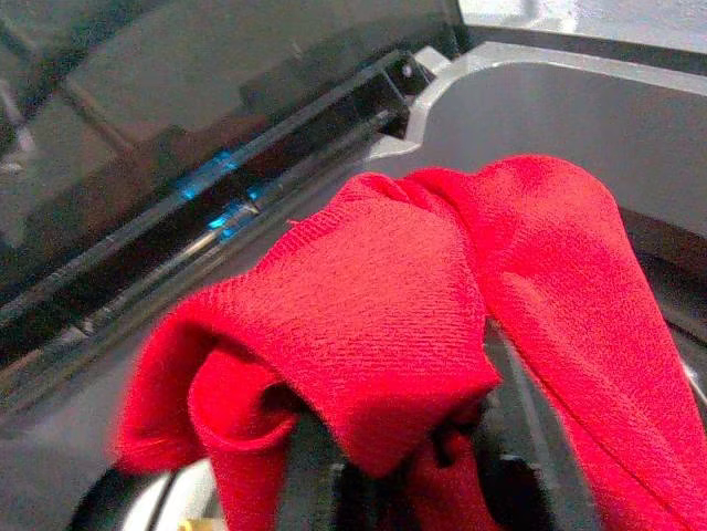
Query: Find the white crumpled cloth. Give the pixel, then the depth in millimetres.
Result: Not in view.
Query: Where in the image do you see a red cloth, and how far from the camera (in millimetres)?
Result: (x=443, y=320), 65mm
